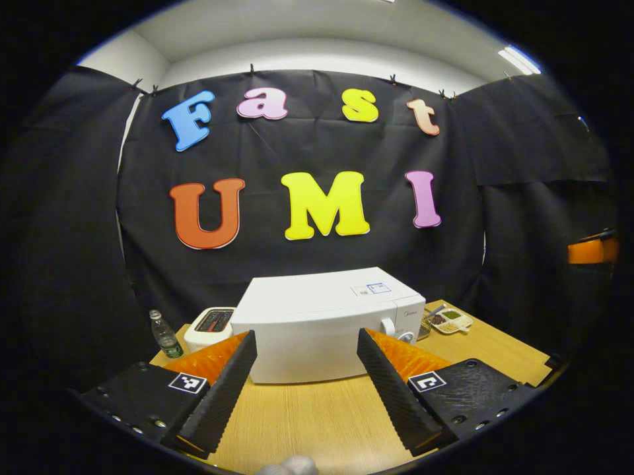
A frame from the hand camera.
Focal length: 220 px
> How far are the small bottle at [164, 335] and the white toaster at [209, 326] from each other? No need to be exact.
131mm
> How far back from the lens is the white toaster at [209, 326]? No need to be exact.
423mm
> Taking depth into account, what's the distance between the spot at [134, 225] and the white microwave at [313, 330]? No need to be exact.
777mm
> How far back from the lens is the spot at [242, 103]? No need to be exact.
714mm
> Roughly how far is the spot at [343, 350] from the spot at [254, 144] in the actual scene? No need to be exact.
840mm
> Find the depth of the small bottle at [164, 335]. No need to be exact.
362mm
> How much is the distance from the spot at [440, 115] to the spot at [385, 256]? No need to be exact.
959mm
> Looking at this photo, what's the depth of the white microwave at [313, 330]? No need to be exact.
343mm
